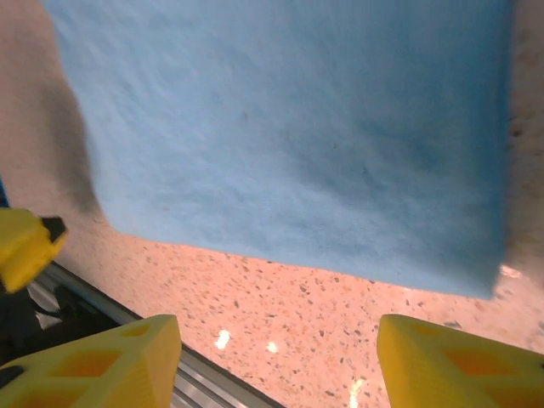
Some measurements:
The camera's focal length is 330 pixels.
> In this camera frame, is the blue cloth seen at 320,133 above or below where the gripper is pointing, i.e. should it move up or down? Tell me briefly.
Direction: up.
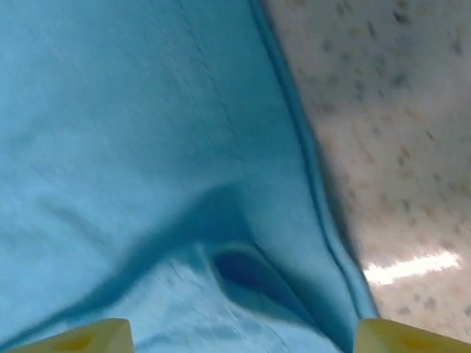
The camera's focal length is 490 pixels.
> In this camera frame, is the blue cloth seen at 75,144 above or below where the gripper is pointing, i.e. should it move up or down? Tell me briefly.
Direction: up.
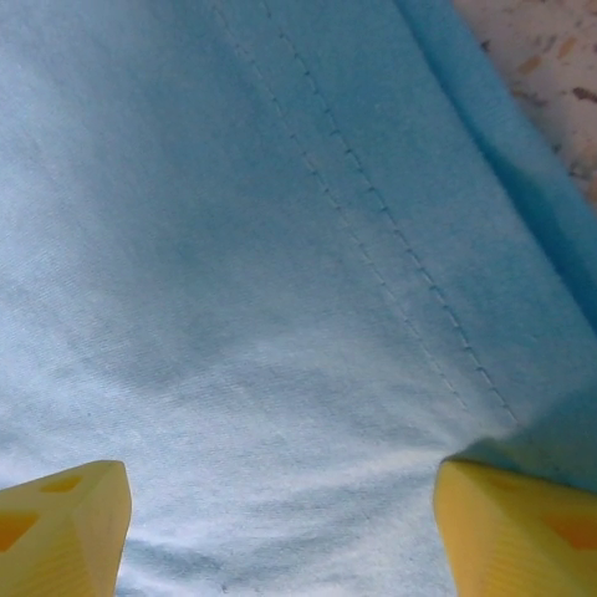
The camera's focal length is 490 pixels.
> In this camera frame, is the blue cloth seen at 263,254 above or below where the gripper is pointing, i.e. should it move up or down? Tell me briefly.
Direction: up.
